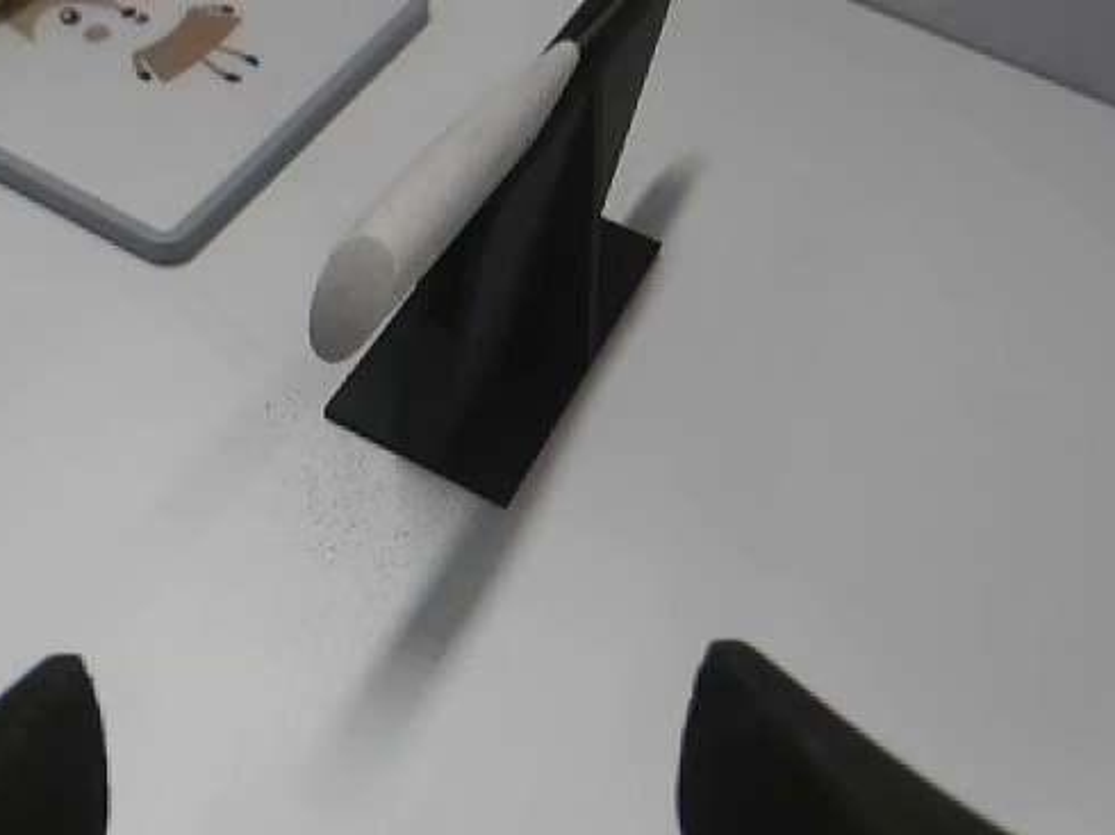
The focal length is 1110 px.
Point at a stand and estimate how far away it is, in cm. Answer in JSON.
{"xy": [478, 406], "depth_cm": 42.1}
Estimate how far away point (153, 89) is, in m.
0.50
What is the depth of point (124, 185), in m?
0.47
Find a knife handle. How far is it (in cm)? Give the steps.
Location: (444, 196)
Edges: (407, 166), (470, 218)
Apparent span = √((470 - 407)² + (218 - 166)²) = 82 px
True span ≈ 2.1 cm
Distance from the camera = focal length × true span / apparent span = 1110 × 2.1 / 82 = 28.4 cm
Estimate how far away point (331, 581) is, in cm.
38.3
